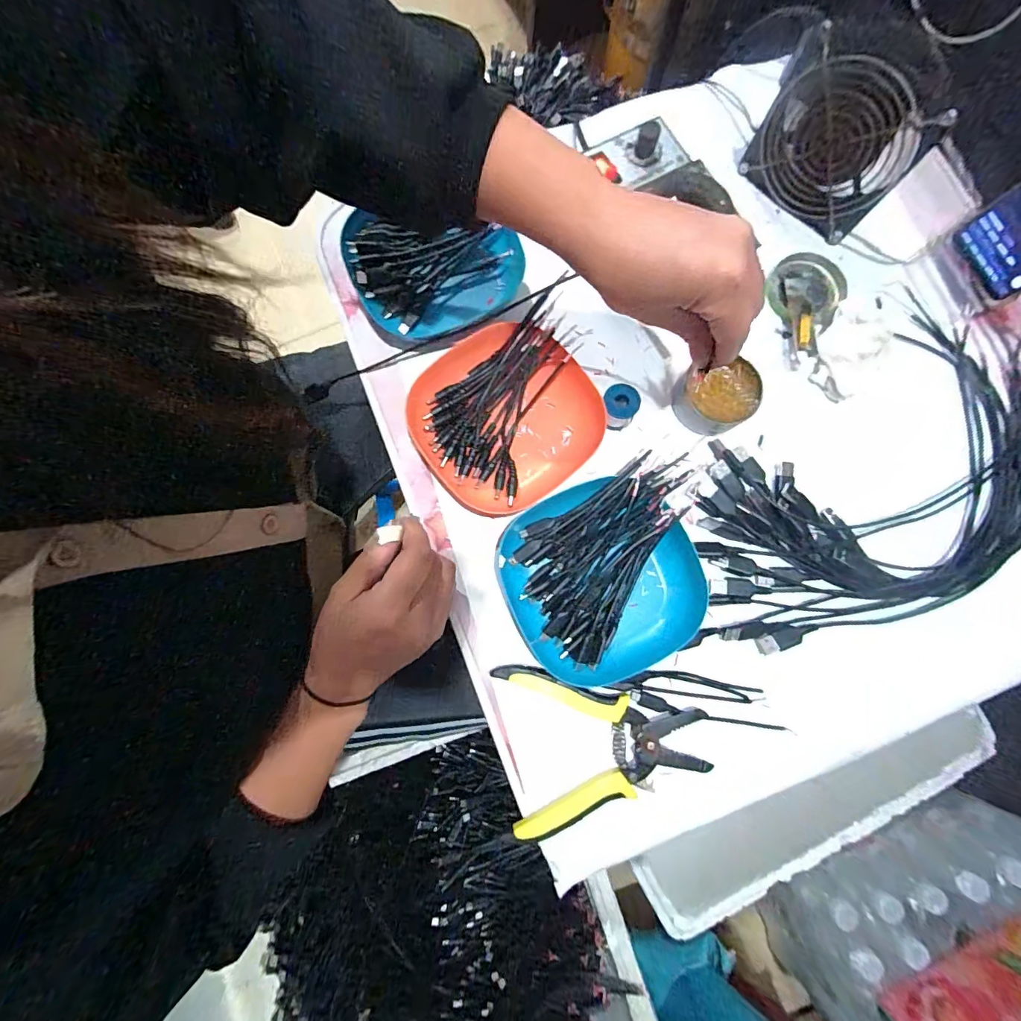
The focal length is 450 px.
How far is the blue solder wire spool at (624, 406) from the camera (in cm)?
36.8
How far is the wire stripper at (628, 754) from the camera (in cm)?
32.8
